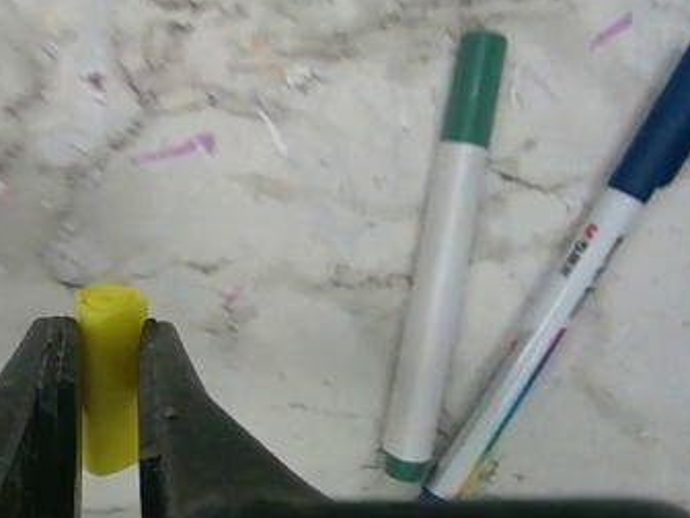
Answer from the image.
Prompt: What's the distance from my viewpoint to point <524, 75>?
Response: Maybe 25.5cm.

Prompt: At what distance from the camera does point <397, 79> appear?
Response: I'd say 25.7cm.

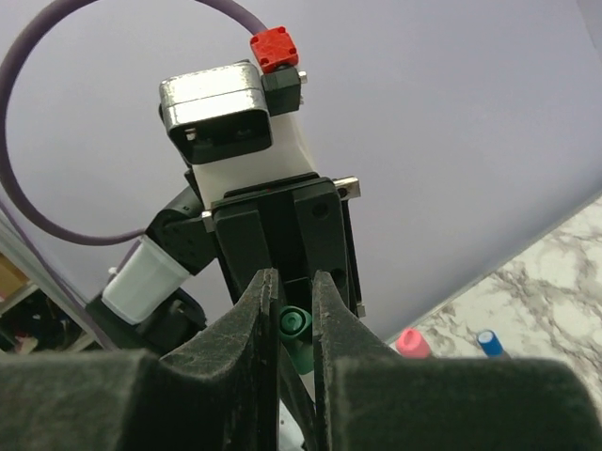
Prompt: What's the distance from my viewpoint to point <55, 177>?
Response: Maybe 65.6cm.

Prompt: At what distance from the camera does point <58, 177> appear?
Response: I'd say 65.7cm.

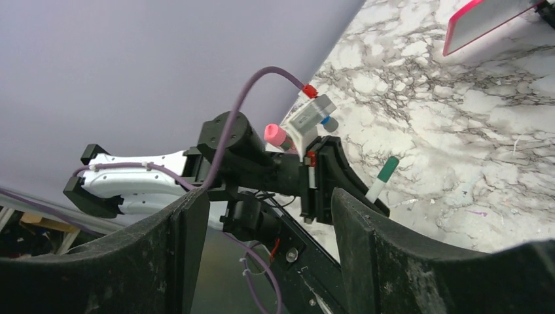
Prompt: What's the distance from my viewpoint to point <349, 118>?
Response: Maybe 64.9cm.

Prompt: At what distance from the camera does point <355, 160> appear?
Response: I'd say 58.5cm.

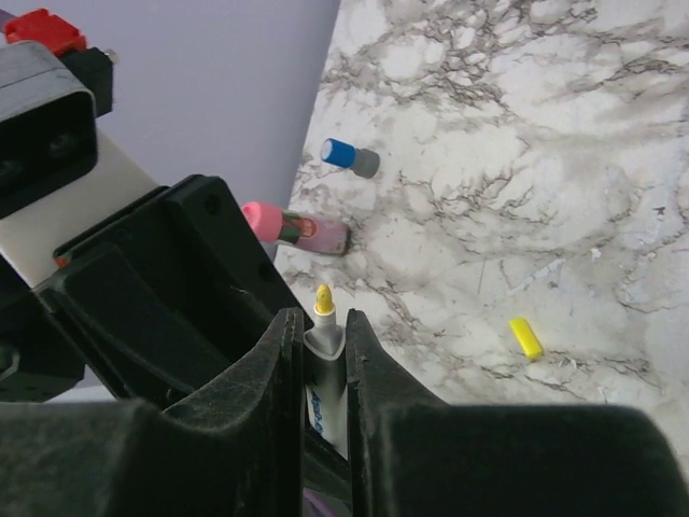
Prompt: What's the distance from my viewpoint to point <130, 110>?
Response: Maybe 63.1cm.

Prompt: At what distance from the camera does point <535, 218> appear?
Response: I'd say 36.4cm.

